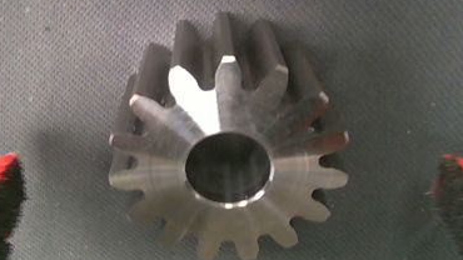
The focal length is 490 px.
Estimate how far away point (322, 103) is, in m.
0.082
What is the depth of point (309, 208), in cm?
8.9
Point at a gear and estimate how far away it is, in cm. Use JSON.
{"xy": [203, 169], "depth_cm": 9.1}
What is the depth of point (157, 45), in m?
0.102
